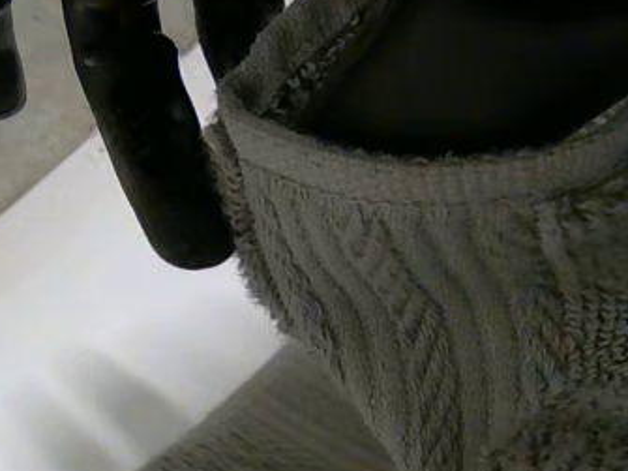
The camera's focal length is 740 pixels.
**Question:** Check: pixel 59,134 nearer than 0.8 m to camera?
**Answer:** Yes

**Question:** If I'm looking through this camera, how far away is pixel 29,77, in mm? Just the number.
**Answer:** 533

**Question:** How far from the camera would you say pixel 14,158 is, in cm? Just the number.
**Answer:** 53.2

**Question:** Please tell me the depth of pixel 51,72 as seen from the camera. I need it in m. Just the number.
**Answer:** 0.543

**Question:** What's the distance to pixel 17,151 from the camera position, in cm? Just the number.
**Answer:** 53.3

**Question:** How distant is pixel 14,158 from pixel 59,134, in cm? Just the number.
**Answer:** 3.9

